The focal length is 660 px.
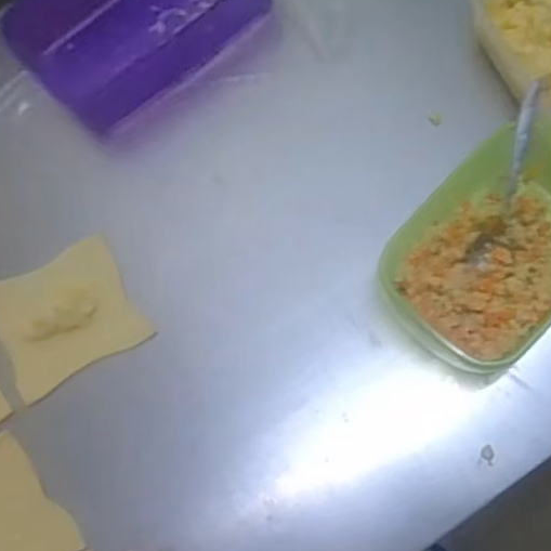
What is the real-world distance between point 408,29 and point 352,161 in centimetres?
13.9

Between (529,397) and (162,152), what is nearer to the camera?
(529,397)

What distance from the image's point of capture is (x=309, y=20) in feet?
2.064

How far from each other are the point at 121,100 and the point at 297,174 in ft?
0.542

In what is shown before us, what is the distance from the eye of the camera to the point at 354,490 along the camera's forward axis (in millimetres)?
515

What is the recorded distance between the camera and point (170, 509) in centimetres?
53.1

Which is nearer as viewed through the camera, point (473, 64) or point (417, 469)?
point (417, 469)

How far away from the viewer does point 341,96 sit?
0.607 m

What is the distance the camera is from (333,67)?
0.615m

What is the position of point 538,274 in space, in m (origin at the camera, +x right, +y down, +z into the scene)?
(0.217, -0.001, 0.519)

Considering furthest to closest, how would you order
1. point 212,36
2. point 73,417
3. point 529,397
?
1. point 212,36
2. point 73,417
3. point 529,397

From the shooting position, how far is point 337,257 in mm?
570

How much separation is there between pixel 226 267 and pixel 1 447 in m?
0.220

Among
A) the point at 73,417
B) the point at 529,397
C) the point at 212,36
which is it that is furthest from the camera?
the point at 212,36

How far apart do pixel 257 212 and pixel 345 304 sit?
4.38 inches

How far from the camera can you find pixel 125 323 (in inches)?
22.71

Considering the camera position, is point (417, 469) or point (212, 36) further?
point (212, 36)

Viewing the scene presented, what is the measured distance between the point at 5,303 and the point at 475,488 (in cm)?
40.5

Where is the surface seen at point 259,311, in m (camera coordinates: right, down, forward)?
(-0.010, 0.031, 0.568)

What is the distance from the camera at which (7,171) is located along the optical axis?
653 millimetres

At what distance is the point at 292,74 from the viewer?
0.616 metres

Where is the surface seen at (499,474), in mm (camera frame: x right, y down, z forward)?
(176, 157, 490)

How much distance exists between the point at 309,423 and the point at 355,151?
24.0cm
